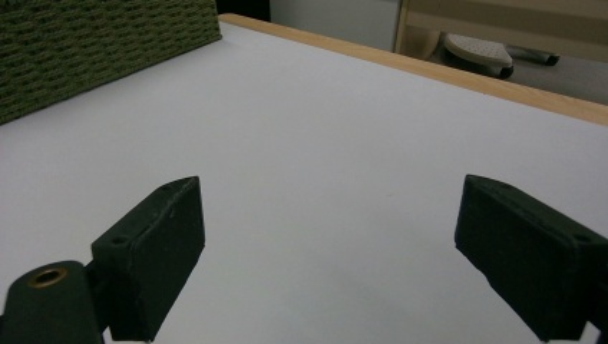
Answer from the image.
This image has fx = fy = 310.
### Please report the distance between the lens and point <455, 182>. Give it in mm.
271 millimeters

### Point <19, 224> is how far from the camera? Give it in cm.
25.4 centimeters

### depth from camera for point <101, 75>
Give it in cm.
42.2 centimeters

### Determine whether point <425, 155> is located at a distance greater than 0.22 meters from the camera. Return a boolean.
true

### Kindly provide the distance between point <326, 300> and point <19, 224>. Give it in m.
0.257 meters

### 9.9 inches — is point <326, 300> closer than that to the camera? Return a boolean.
true

